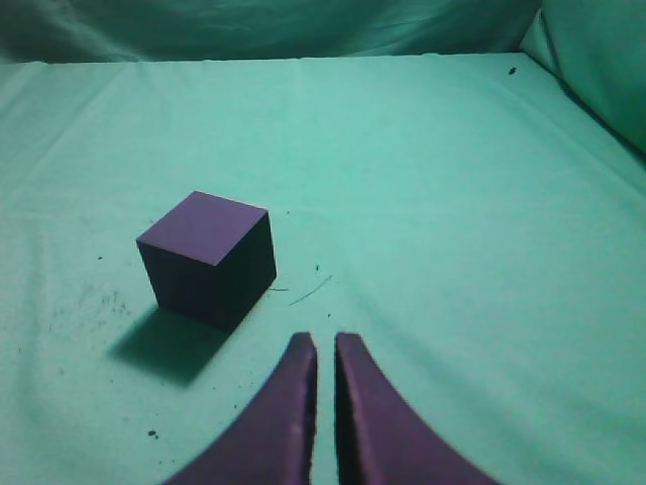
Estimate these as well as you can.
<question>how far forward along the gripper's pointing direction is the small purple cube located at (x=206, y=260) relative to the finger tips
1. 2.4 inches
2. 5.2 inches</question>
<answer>2</answer>
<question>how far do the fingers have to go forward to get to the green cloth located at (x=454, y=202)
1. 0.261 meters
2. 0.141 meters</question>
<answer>1</answer>
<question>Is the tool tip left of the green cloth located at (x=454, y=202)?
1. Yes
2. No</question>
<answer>1</answer>
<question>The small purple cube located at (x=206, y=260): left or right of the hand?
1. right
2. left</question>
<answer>2</answer>
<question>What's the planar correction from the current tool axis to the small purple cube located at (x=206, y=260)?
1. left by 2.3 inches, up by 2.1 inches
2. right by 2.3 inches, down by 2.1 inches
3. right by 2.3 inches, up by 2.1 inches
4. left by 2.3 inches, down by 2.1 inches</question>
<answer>4</answer>
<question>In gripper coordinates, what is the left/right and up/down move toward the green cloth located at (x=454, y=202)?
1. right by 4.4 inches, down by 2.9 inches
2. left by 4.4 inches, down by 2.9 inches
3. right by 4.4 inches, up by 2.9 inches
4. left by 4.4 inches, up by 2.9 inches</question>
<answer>1</answer>
